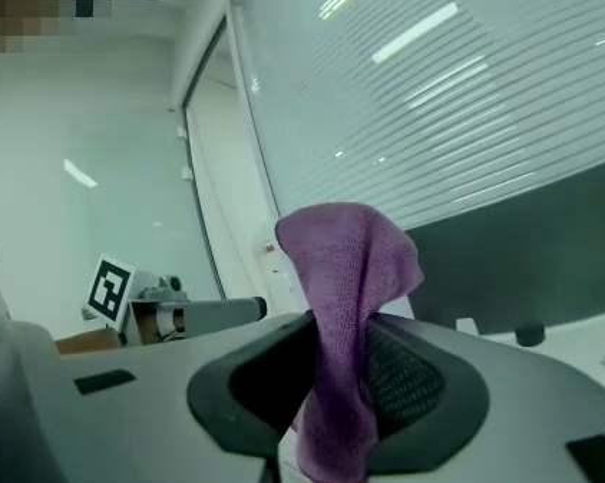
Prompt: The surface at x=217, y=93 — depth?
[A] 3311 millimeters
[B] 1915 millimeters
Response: B

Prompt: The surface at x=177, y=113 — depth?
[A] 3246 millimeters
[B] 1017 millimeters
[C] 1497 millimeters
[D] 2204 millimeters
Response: C

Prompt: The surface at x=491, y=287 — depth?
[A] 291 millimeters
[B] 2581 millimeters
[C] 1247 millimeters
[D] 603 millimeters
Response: A

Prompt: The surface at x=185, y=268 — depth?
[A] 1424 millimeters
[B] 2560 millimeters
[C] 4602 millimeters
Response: A

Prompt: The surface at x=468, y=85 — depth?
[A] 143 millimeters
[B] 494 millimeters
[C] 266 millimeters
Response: C

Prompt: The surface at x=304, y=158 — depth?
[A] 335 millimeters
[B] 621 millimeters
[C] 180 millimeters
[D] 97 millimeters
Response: B

